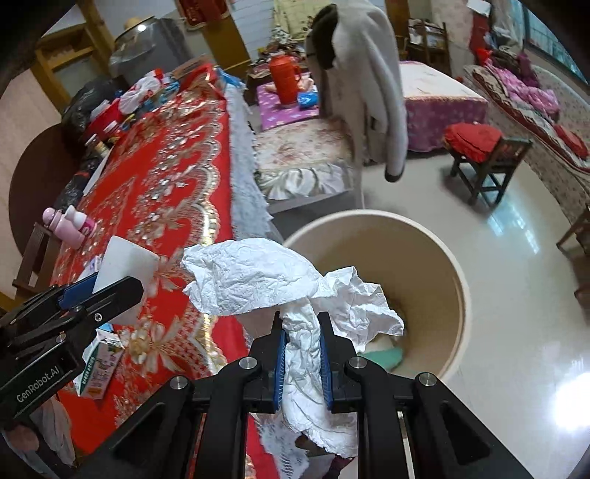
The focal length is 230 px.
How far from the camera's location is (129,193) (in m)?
0.443

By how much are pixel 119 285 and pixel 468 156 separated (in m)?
1.285

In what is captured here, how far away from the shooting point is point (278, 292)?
0.097 metres

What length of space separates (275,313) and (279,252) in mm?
30

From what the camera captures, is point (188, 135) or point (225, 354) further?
point (188, 135)

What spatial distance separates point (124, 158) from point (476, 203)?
1754 mm

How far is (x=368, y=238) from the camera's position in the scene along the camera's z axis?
32.5 centimetres

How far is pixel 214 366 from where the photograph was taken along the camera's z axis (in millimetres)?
204

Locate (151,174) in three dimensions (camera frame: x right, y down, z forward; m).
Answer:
(-0.356, -0.214, 0.443)

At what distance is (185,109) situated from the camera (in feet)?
1.873

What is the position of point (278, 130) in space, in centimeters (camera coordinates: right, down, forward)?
(-8.0, -57.2, 86.6)

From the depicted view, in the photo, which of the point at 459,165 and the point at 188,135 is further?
the point at 459,165

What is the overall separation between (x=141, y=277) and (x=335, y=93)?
0.884 meters

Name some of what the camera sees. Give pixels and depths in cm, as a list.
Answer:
- bin [384,354]: 40.0 cm
- crumpled white tissue [258,276]: 10.0 cm

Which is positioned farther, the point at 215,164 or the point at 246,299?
the point at 215,164

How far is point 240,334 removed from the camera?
24.3 centimetres

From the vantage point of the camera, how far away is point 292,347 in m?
0.095

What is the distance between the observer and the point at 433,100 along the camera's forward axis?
2.845 feet
